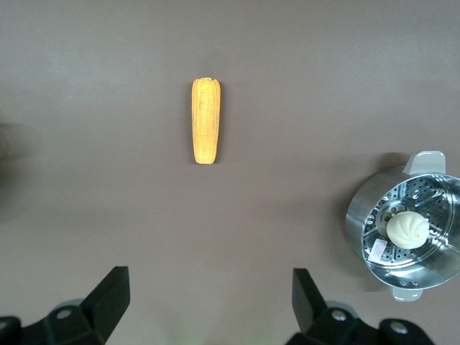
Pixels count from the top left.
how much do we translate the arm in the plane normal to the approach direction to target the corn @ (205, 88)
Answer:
Left: 0.032 m, up: 0.170 m
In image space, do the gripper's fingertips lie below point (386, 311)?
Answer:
No
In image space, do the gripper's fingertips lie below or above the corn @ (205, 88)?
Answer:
Below
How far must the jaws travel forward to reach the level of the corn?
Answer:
0.338 m
